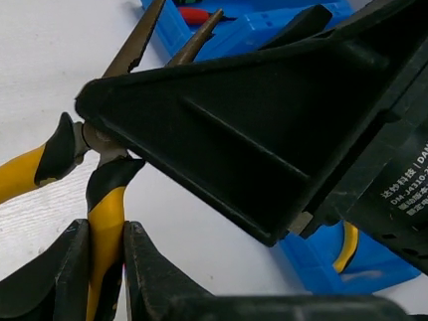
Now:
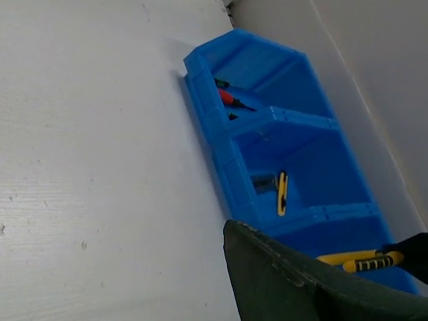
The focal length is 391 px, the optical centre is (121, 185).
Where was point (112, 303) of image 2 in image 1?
hidden
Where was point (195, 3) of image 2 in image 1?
out of view
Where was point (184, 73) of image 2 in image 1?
[139, 1]
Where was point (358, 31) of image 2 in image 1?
out of view
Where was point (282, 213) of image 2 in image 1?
hidden
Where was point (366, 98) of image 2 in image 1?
out of view
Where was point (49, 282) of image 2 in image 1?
hidden
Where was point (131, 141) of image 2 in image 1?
hidden
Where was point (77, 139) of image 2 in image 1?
[11, 128]
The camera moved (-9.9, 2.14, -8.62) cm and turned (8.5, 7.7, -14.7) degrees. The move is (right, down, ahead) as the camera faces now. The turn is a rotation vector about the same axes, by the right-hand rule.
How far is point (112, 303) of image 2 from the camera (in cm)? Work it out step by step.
In image 1: hidden, so can't triangulate
Depth by eye ~ 41.1 cm
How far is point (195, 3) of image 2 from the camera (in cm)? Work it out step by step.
In image 1: out of view, so can't triangulate
Depth by eye ~ 78.8 cm
